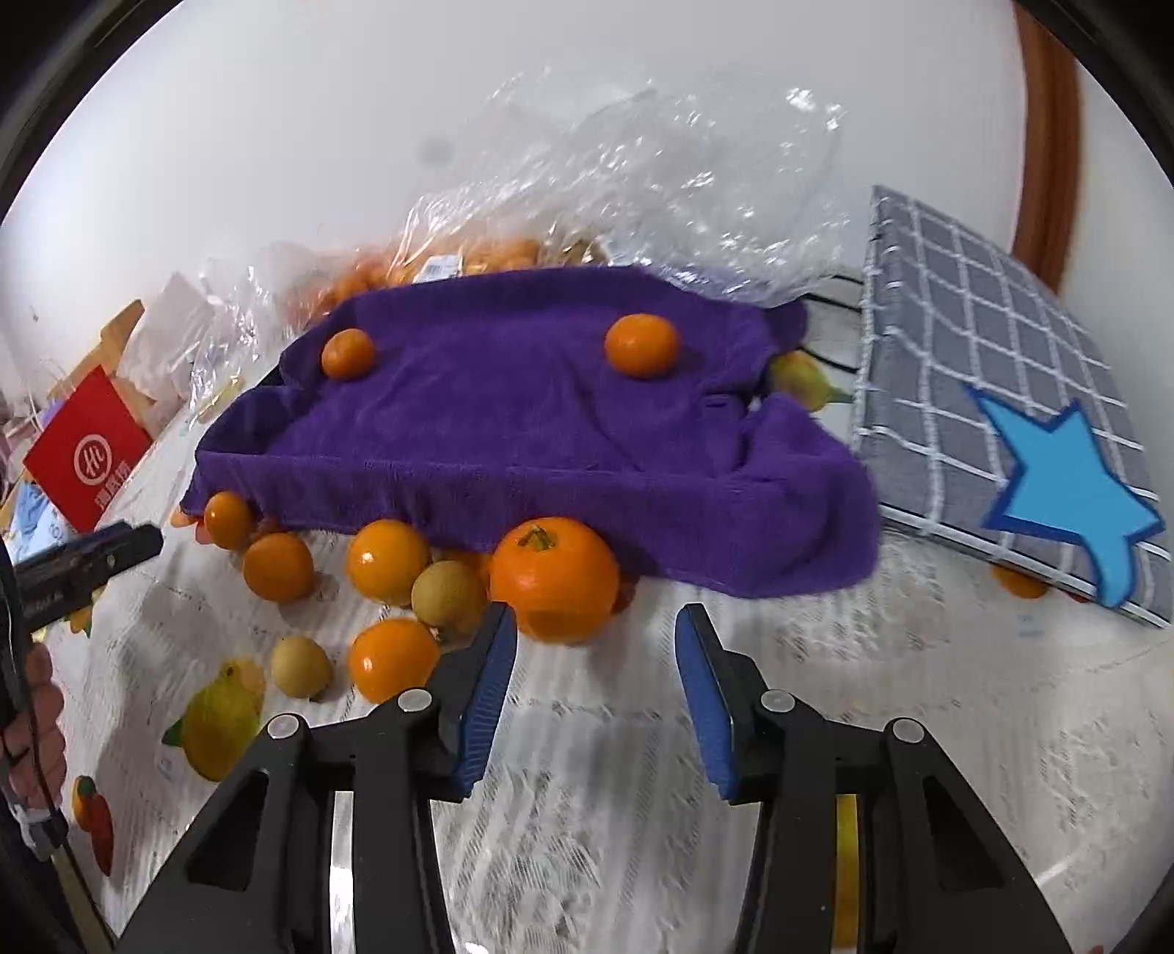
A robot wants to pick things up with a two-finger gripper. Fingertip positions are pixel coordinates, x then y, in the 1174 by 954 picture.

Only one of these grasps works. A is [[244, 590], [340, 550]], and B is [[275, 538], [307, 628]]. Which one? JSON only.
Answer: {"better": "A", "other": "blocked"}

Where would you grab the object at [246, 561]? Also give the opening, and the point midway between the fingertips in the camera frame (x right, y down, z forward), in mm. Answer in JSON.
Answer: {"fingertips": [[240, 593], [346, 561]], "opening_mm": 68, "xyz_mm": [-143, 36, 173]}

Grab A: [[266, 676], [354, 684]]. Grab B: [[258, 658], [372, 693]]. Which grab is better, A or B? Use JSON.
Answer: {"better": "A", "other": "blocked"}

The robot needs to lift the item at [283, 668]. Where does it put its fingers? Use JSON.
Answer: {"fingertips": [[282, 721], [335, 627]]}

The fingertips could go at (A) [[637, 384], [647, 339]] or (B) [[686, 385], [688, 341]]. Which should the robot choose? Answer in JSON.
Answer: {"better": "A", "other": "slips"}

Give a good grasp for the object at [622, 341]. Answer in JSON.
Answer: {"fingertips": [[580, 385], [701, 340]]}

